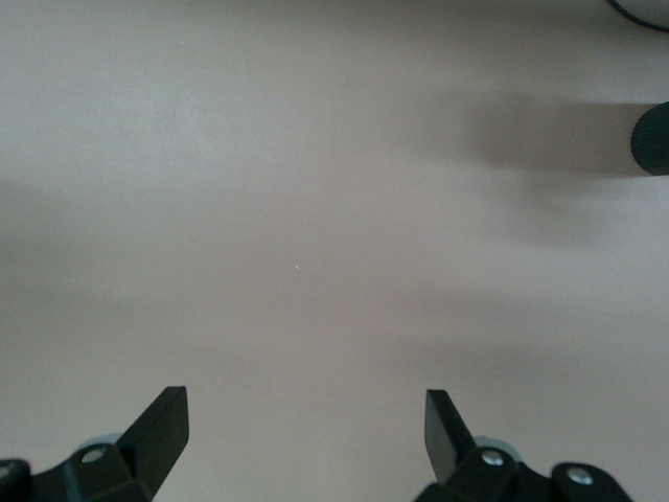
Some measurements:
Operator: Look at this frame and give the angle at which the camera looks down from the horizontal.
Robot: 83°
